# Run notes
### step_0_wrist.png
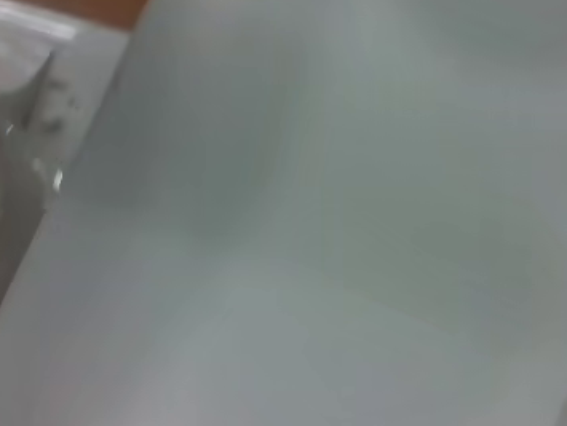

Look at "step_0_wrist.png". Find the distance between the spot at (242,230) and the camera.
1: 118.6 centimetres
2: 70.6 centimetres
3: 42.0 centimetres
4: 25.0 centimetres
4

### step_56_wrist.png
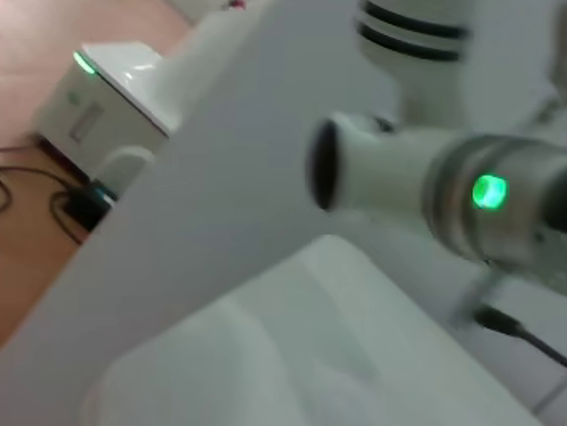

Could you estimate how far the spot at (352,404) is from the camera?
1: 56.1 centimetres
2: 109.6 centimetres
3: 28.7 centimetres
1

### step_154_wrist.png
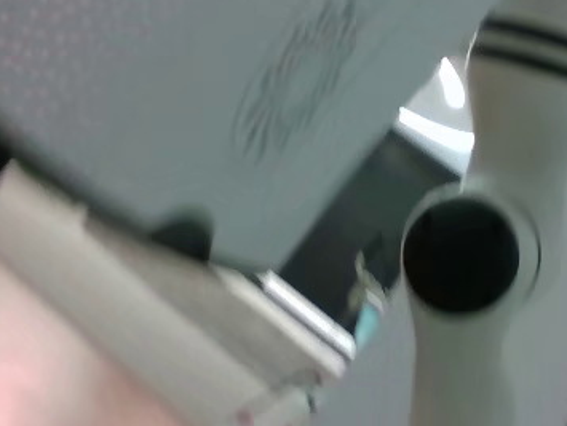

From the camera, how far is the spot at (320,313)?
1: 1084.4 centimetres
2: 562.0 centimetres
2

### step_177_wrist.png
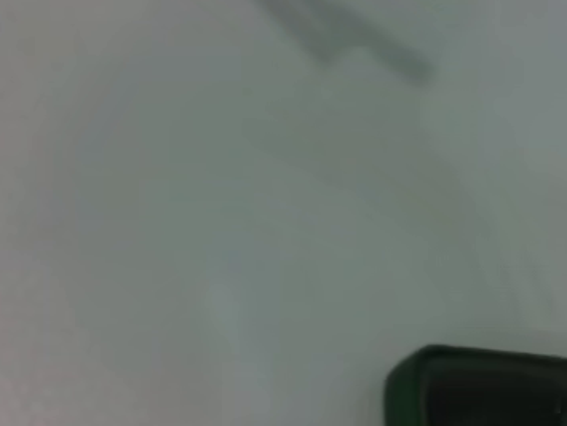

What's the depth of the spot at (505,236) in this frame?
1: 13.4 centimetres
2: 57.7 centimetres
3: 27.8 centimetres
3

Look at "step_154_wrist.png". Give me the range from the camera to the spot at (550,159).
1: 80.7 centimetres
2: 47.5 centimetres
2

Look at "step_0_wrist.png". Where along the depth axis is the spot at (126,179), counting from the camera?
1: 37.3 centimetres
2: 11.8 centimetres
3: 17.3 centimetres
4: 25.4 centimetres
4

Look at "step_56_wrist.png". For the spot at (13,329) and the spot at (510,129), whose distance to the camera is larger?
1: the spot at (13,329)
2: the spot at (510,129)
1

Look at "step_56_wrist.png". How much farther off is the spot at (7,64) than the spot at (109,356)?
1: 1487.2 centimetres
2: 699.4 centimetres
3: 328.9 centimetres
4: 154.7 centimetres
4

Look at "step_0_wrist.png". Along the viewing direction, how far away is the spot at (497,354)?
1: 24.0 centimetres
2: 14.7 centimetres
1

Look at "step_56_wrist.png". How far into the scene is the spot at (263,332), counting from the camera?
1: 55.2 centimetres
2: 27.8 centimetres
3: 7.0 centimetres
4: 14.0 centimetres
1

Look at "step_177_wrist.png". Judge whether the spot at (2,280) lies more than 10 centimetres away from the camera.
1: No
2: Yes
2

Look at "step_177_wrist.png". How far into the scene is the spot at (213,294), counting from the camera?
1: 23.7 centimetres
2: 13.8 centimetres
1

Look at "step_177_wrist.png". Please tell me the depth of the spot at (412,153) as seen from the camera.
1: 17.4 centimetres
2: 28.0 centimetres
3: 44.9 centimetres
2

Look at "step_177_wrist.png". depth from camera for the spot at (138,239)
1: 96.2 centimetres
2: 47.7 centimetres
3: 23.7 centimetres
3

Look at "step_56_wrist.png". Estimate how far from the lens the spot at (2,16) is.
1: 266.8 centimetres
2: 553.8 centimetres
1

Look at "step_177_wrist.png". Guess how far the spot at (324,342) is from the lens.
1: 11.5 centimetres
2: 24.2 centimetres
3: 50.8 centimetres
2

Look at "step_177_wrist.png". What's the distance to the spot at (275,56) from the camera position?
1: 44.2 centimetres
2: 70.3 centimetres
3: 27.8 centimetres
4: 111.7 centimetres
3

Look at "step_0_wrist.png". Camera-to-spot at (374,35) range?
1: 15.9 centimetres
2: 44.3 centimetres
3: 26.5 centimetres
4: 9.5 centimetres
3

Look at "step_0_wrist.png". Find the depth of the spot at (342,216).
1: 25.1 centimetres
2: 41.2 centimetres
1

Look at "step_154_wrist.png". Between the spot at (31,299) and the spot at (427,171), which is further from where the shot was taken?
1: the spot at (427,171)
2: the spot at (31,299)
1

